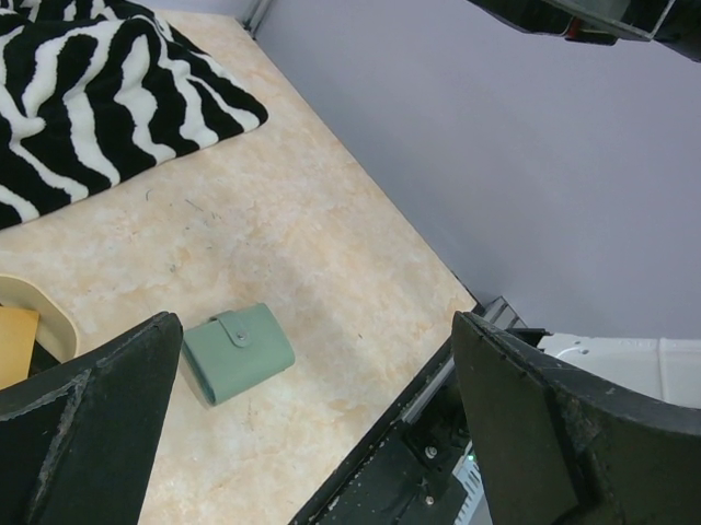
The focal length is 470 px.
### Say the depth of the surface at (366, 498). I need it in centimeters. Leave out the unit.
47.4

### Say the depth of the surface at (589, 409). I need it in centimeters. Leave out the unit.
7.9

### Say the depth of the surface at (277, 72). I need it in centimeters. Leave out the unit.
86.2

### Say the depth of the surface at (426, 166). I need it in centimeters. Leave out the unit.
86.4

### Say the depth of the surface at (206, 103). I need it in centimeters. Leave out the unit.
65.3

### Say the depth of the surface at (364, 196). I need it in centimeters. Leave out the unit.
79.9

